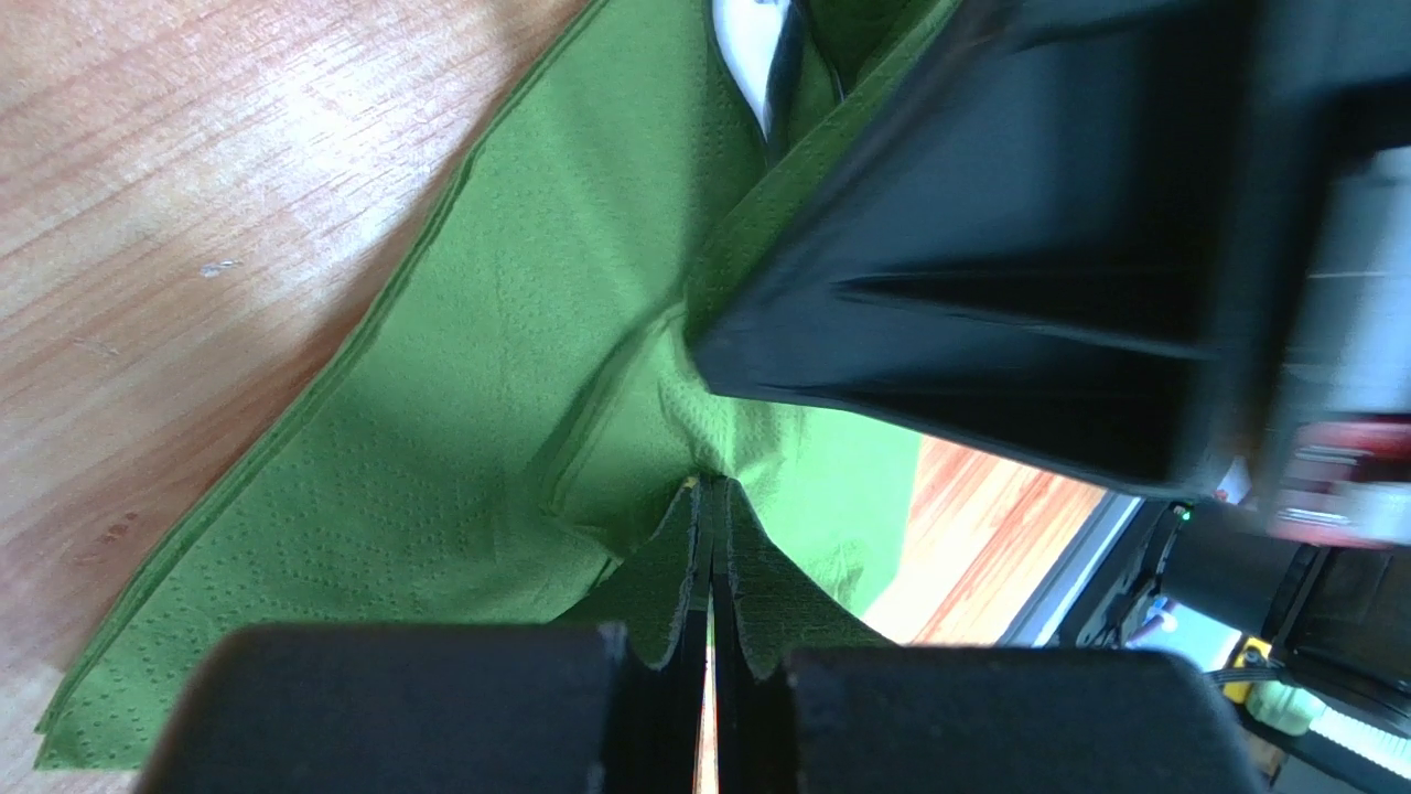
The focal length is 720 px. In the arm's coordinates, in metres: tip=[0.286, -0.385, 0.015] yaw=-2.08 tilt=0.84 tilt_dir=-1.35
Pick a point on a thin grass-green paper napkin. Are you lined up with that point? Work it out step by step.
Thin grass-green paper napkin: at (453, 486)
Going straight down, the gripper lands at: (701, 489)
Gap right in the picture ≈ -0.052 m
Gap up in the picture ≈ 0.017 m
Picture right, in the arm's axes = (cos(yaw), sin(yaw)) = (cos(-2.08), sin(-2.08)) = (-0.487, -0.873)
Picture up, in the arm's axes = (-sin(yaw), cos(yaw)) = (0.873, -0.487)
Move = gap right · picture right + gap up · picture up = -0.052 · (-0.487, -0.873) + 0.017 · (0.873, -0.487) = (0.040, 0.037) m
Goal = tip + move = (0.286, -0.385) + (0.040, 0.037) = (0.326, -0.348) m
Distance to move = √(0.040² + 0.037²) = 0.054 m
Lined up (within 0.02 m)? 0.054 ≥ 0.02, so no
